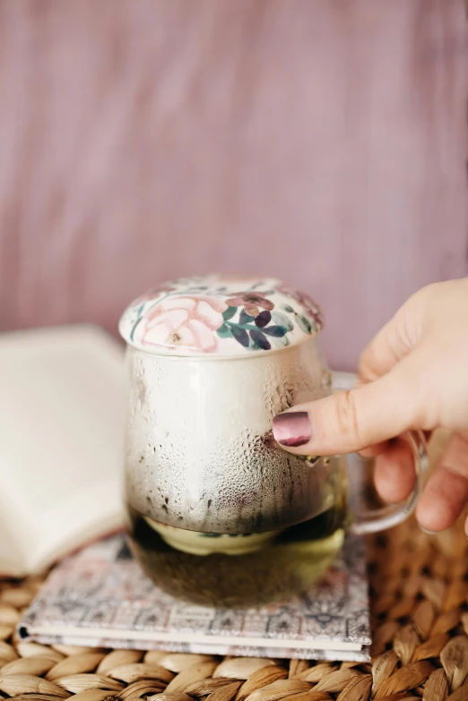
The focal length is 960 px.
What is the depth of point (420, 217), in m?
0.539
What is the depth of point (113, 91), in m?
0.561
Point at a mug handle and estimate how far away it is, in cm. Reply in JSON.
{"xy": [420, 464], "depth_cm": 40.5}
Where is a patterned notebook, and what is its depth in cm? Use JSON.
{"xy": [177, 624], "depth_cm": 40.7}
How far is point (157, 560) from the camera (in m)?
0.402
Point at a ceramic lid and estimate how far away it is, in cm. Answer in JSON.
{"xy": [220, 316], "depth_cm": 37.3}
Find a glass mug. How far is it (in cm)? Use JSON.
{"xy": [229, 445], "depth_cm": 37.5}
